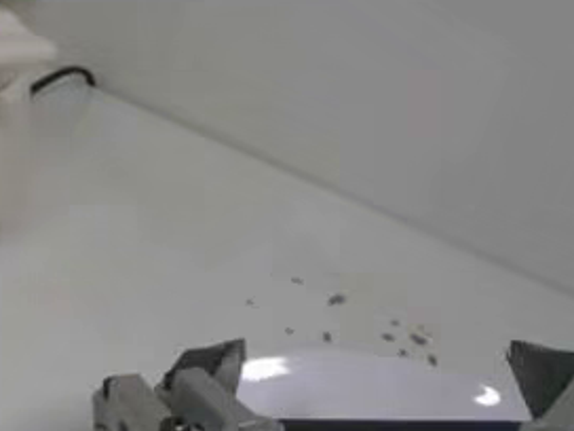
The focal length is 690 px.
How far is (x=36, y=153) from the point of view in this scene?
0.516 meters

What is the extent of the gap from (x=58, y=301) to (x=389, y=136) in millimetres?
288

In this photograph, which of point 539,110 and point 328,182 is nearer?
point 539,110

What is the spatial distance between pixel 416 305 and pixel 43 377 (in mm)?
236

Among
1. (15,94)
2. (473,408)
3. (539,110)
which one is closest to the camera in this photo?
(473,408)

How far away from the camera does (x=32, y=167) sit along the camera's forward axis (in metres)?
0.496

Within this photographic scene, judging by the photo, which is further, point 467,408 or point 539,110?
point 539,110

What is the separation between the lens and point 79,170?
0.509 metres

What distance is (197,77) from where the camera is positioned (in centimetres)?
61.0

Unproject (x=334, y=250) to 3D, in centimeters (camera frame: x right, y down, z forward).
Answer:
(3.5, 2.4, 49.4)

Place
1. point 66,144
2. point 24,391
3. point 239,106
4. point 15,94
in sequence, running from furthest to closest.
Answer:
point 239,106 > point 66,144 > point 15,94 > point 24,391

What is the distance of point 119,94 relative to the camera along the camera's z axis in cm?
65.2

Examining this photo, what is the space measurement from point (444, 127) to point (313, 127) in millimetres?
111

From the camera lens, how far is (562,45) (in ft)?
1.539

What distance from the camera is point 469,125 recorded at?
0.517 meters

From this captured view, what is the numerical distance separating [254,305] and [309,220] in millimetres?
128

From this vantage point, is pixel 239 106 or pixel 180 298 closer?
pixel 180 298

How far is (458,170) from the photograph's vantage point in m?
0.532

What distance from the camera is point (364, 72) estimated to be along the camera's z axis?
54.1cm

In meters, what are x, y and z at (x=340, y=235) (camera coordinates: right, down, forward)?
(0.041, 0.015, 0.517)

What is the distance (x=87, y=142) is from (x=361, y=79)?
0.220m

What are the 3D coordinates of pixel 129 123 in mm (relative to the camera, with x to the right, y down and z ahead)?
(-134, -80, 607)

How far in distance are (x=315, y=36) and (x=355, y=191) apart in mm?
130
